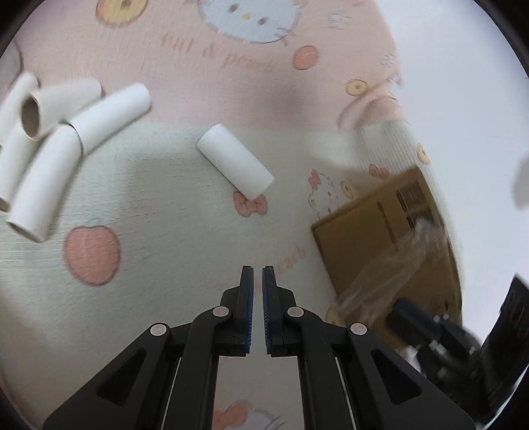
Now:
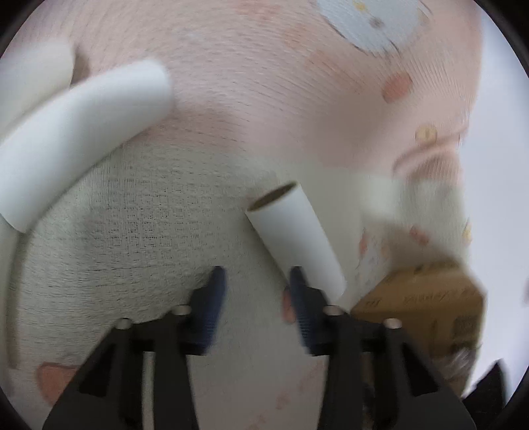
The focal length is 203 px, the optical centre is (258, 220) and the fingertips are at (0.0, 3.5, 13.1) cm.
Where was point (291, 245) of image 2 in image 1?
[221, 157]
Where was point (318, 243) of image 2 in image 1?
[242, 156]
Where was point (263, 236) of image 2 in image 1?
[208, 157]
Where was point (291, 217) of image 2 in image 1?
[214, 139]
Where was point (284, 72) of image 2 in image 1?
[210, 74]
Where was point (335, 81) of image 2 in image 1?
[249, 69]
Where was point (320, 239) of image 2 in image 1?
[244, 155]
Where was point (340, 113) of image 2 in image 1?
[263, 89]
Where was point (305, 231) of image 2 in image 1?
[227, 144]
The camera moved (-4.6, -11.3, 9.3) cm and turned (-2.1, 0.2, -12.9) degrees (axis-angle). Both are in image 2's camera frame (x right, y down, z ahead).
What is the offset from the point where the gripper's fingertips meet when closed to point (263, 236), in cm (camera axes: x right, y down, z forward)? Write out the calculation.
In image 1: (208, 157)
Lens distortion: too large to triangulate
Depth by eye ≈ 13.9 cm
Right of the camera = (x - centre x) × depth / focal length = (263 - 258) × 13.9 / 203 = 0.3 cm
Down from the camera = (y - centre y) × depth / focal length = (236 - 220) × 13.9 / 203 = 1.1 cm
From the fingertips = (right, down, depth) - fingertips = (0.3, 1.1, 13.9) - (0.0, 3.5, 13.1) = (0.3, -2.4, 0.8) cm
Between the fingers? no
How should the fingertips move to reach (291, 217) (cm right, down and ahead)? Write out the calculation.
In image 1: (214, 139)
Lens distortion: too large to triangulate
Depth by eye ≈ 12.7 cm
Right of the camera = (x - centre x) × depth / focal length = (291 - 258) × 12.7 / 203 = 2.1 cm
Down from the camera = (y - centre y) × depth / focal length = (217 - 220) × 12.7 / 203 = -0.2 cm
From the fingertips = (right, down, depth) - fingertips = (2.1, -0.2, 12.7) - (0.0, 3.5, 13.1) = (2.1, -3.7, -0.4) cm
Between the fingers? no
